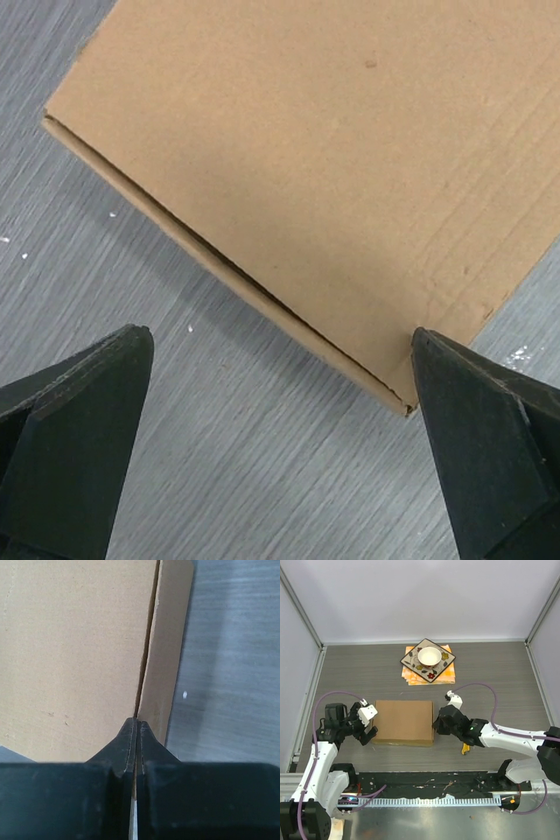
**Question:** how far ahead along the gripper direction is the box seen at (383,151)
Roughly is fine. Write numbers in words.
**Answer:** Fifty-two millimetres.

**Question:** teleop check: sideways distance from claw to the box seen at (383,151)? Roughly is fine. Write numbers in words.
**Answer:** Thirty-five millimetres to the right.

